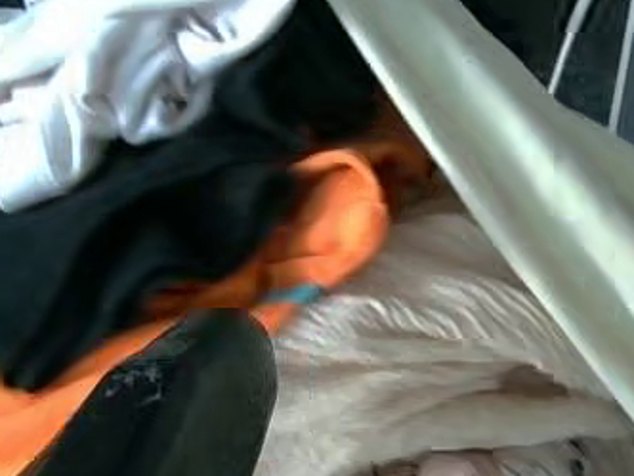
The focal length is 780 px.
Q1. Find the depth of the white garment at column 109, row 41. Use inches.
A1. That's 9 in.

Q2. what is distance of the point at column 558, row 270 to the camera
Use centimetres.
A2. Somewhere near 22 cm.

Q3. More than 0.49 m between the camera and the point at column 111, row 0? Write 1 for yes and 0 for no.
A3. 0

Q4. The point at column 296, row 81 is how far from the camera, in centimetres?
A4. 25 cm from the camera.

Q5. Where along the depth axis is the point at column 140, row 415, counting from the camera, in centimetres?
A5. Around 7 cm.

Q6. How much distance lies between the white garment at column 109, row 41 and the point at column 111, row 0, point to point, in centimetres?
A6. It's about 1 cm.

